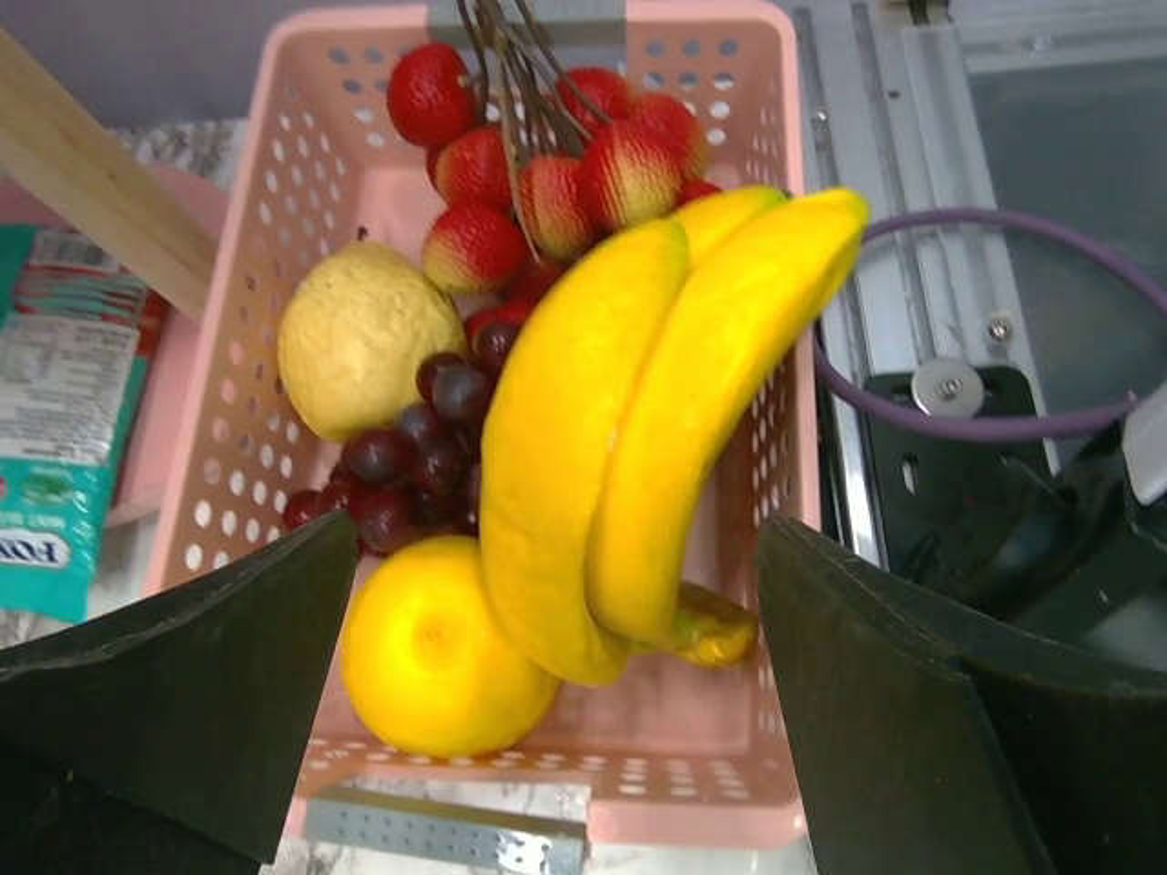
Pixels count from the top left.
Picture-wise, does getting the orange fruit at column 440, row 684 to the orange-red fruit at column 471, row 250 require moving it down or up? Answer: Up.
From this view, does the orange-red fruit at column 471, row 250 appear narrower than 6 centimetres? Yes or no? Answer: Yes.
